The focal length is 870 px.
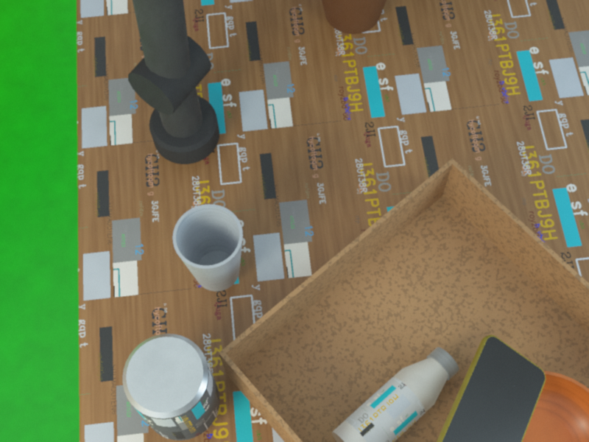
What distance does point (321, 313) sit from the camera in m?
0.874

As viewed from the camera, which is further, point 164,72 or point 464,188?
point 464,188

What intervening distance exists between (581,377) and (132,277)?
18.08 inches

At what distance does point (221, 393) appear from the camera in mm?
846

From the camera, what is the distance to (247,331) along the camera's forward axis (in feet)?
2.601

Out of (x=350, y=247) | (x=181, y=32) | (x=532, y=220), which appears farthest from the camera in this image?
(x=532, y=220)

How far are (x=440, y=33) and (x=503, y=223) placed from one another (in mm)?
277

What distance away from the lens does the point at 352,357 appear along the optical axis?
0.855m

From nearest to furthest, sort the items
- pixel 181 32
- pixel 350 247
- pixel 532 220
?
pixel 181 32
pixel 350 247
pixel 532 220

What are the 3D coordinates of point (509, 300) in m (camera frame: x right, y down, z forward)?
(0.217, 0.081, 0.876)

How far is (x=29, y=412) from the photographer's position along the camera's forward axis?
69.16 inches

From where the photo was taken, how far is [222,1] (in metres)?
1.042

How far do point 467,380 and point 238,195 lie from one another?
0.318m

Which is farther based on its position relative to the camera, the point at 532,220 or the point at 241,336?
the point at 532,220

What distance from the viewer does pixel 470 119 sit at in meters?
0.967

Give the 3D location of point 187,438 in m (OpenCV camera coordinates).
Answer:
(-0.101, 0.205, 0.818)

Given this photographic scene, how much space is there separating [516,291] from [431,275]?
0.283ft

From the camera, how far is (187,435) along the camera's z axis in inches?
31.79

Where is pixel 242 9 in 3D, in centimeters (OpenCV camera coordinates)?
(-6.2, -25.2, 103.6)

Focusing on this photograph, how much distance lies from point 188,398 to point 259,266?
203 millimetres

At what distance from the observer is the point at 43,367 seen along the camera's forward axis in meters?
1.795

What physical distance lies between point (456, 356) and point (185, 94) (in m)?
0.368
